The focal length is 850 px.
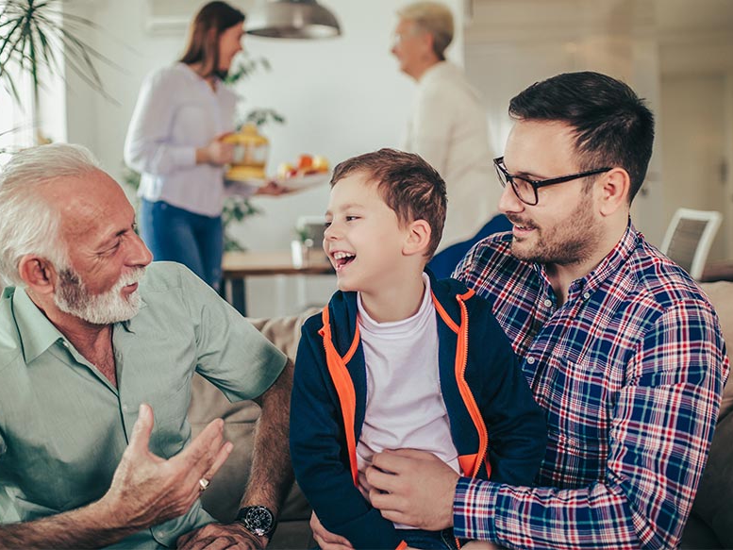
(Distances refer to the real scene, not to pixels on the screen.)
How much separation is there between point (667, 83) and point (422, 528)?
774cm

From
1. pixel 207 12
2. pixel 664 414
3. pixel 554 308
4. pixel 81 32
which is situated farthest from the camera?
pixel 81 32

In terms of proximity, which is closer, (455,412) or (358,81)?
(455,412)

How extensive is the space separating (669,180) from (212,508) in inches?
292

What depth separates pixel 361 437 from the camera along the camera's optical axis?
4.62 feet

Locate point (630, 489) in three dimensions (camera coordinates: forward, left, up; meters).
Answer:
(1.28, -0.39, -0.32)

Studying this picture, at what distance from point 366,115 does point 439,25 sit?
3.78 metres

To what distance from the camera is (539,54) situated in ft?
24.4

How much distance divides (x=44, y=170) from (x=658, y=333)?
100cm

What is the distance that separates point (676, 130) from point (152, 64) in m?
5.00

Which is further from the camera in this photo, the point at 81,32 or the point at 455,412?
the point at 81,32

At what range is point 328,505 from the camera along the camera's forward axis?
1.32 metres

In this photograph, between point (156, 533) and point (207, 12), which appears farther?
point (207, 12)

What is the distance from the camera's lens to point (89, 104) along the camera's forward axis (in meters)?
6.69

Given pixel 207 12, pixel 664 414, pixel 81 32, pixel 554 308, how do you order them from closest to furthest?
pixel 664 414, pixel 554 308, pixel 207 12, pixel 81 32

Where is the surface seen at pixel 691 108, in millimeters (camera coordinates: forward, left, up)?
(8272, -3141, 1603)

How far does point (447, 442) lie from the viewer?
4.63 ft

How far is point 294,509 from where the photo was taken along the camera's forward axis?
198 cm

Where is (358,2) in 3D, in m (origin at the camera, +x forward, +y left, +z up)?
(7.02, 0.06, 2.24)

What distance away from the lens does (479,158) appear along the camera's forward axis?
319 centimetres

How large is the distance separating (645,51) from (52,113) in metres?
4.97

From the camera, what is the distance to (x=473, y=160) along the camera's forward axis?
10.4 feet

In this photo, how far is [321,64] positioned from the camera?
23.1ft
